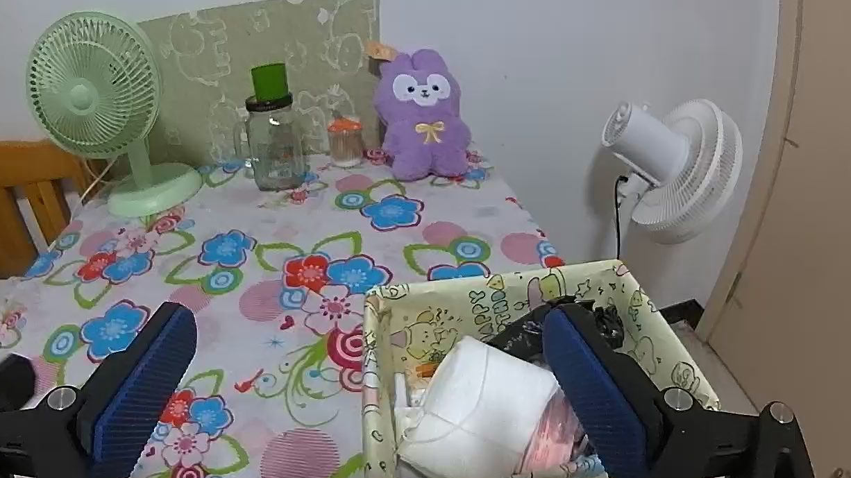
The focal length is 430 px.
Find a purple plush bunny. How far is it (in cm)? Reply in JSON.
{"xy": [423, 114], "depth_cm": 63.6}
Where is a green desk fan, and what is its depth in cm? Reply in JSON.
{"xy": [95, 84], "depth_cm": 46.6}
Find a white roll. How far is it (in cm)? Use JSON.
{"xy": [477, 405], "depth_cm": 21.5}
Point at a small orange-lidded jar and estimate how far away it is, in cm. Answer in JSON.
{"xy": [345, 141], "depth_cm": 68.4}
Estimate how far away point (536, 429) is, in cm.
20.1
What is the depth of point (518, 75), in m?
0.741
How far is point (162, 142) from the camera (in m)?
0.742
